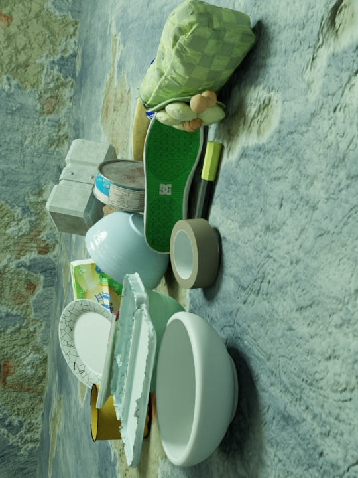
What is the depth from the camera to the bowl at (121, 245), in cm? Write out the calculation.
Edges: (105, 215), (153, 289)
Physical size across the view ≈ 14.4 cm
Size in the image = √((153 - 105)² + (289 - 215)²) = 88 px
Focal length ≈ 610 px
Distance from the camera = focal length × physical size / size in the image = 610 × 14.4 / 88 = 99.8 cm
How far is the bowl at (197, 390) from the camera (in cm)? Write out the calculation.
Edges: (188, 312), (188, 466)
Physical size across the view ≈ 18.3 cm
Size in the image = 466 - 312 = 154 px
Distance from the camera = focal length × physical size / size in the image = 610 × 18.3 / 154 = 72.5 cm
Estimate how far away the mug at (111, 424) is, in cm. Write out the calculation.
Edges: (90, 413), (152, 413)
Physical size across the view ≈ 11.0 cm
Size in the image = 152 - 90 = 62 px
Distance from the camera = focal length × physical size / size in the image = 610 × 11.0 / 62 = 108.2 cm
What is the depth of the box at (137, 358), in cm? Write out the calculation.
Edges: (144, 287), (126, 458)
Physical size across the view ≈ 23.1 cm
Size in the image = √((144 - 126)² + (458 - 287)²) = 172 px
Distance from the camera = focal length × physical size / size in the image = 610 × 23.1 / 172 = 81.9 cm
